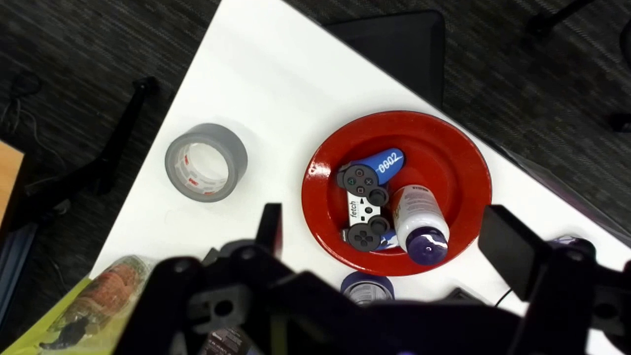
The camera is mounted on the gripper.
### In the image, should the bottle move up or down to reach the flat round red plate at pixel (443, 143)?
1. up
2. down
1

### Is the bottle more than 0.1 m in width?
1. No
2. Yes
1

### To move the bottle at pixel (419, 211) onto the spot where the grey tape roll at pixel (207, 162) is, which way and how far in camera left/right, up/down and forward/back?
1. 0.291 m left, 0.066 m down, 0.084 m forward
2. 0.291 m right, 0.066 m up, 0.084 m forward
3. 0.291 m right, 0.066 m down, 0.084 m forward
4. 0.291 m left, 0.066 m up, 0.084 m forward
4

### Moving the flat round red plate at pixel (443, 143) horizontally to reach the grey tape roll: right or left?
1. left
2. right
1

